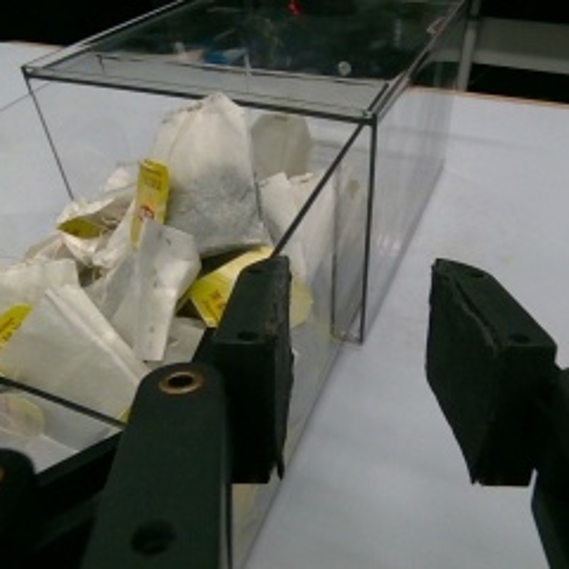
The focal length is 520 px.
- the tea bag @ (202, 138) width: 1.1 inches
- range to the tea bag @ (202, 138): 7.0 inches
